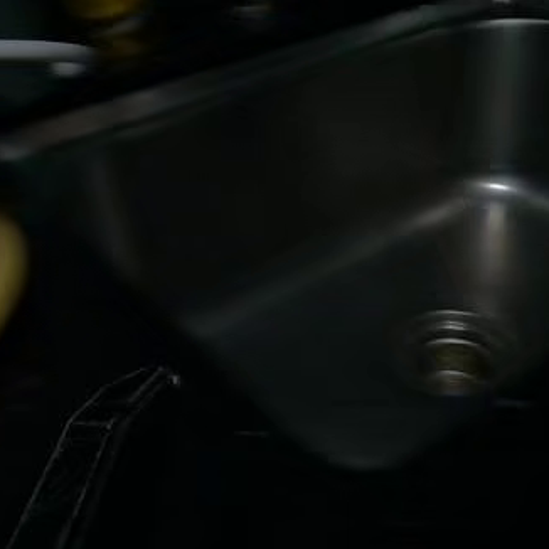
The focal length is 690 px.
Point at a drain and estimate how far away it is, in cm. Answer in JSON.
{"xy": [453, 351], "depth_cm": 59.7}
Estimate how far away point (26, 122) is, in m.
0.470
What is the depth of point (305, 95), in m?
0.579
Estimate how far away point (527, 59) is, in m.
0.664
